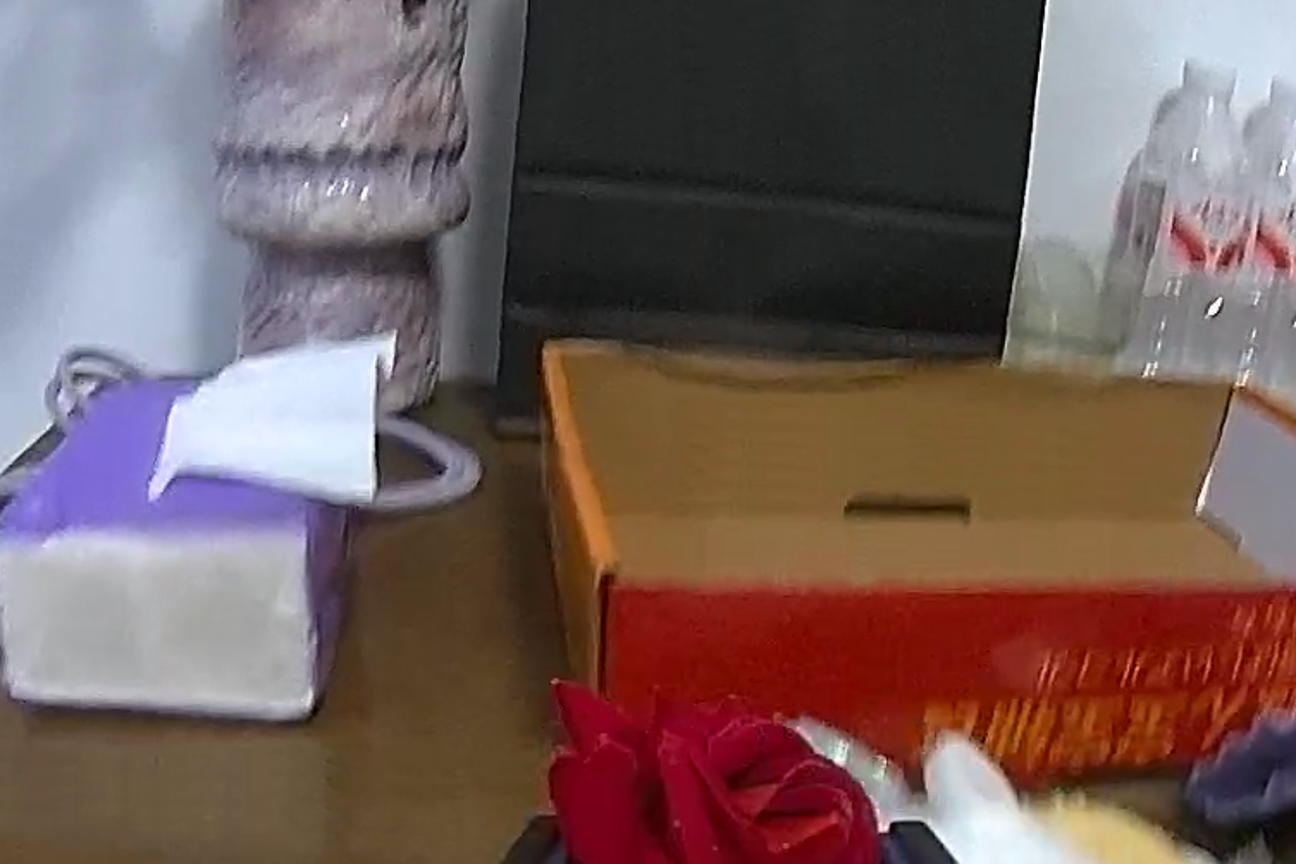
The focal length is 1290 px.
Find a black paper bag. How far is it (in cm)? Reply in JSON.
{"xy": [785, 40], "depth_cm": 58.4}
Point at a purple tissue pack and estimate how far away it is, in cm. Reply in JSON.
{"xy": [202, 592], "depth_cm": 34.3}
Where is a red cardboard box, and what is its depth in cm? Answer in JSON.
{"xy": [794, 592], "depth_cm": 31.6}
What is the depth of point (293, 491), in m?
0.35
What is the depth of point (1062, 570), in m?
0.53
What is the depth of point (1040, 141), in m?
0.72
